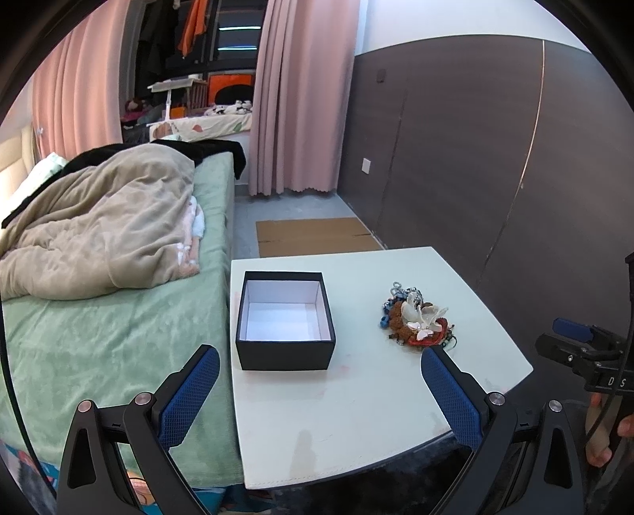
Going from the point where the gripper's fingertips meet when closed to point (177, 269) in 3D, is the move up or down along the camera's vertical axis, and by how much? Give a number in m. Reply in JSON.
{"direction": "up", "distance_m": 0.045}

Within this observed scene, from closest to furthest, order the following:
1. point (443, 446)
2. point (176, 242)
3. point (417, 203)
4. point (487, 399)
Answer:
point (487, 399)
point (176, 242)
point (443, 446)
point (417, 203)

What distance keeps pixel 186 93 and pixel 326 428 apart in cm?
262.6

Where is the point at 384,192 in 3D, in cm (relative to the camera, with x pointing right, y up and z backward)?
(37.6, 47.3, -130.5)

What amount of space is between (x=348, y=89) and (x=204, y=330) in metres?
1.85

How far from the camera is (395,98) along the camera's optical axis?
1.02 m

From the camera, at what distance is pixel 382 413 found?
9.45 inches

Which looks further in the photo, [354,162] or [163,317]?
[354,162]

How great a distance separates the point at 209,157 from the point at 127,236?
0.95 metres

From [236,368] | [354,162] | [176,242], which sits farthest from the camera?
[354,162]

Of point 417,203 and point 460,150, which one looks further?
point 417,203

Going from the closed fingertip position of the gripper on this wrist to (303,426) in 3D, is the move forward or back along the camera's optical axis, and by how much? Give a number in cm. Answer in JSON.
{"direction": "forward", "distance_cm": 9.2}

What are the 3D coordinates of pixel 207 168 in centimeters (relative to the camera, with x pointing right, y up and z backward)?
(-49.1, 47.1, -92.3)

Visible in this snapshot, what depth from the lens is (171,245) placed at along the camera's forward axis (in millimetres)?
385

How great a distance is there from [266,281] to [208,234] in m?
0.28

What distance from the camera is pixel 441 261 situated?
19.48 inches

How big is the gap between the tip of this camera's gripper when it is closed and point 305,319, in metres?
0.21

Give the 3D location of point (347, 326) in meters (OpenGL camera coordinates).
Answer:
(0.041, -0.073, -0.342)

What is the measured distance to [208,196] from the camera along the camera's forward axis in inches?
26.95

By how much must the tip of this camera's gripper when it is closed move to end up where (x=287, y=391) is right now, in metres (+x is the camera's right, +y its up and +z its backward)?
(-0.035, -0.097, -0.123)

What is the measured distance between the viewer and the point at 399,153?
110.5 centimetres

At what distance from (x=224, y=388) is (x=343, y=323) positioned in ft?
0.61

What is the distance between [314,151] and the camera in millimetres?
1632

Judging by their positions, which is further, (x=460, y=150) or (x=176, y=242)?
(x=460, y=150)

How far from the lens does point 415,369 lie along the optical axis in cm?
29.0

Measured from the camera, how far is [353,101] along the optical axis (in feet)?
4.74

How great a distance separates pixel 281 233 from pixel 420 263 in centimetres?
103.1
